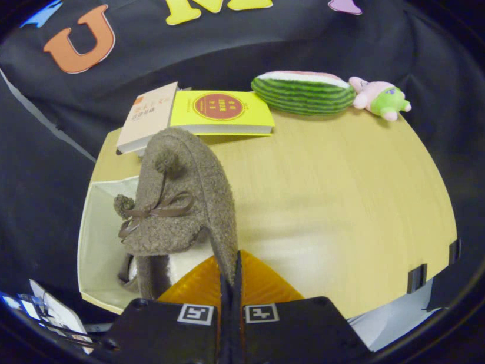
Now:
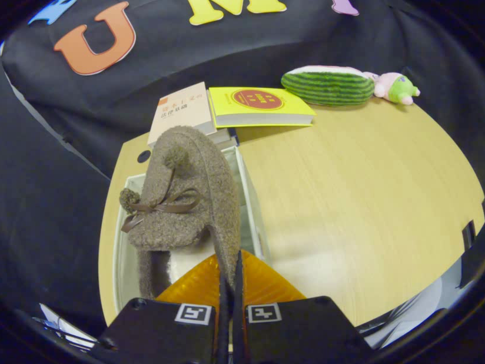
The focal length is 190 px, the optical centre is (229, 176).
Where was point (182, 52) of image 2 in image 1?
[159, 52]
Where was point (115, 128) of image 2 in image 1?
[101, 119]
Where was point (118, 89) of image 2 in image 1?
[102, 86]
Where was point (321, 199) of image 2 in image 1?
[250, 213]
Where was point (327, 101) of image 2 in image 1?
[293, 110]
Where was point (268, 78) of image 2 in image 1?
[245, 77]
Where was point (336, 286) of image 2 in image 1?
hidden
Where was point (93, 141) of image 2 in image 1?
[83, 129]
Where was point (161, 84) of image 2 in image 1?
[140, 82]
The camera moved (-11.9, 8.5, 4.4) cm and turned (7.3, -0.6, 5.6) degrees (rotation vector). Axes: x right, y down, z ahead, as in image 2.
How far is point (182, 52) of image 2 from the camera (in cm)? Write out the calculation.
Match in image 1: (159, 52)
Lens distortion: too large to triangulate
Depth by eye ≈ 50.0 cm
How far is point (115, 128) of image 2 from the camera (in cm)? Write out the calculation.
Match in image 1: (101, 119)
Lens distortion: too large to triangulate
Depth by eye ≈ 68.9 cm
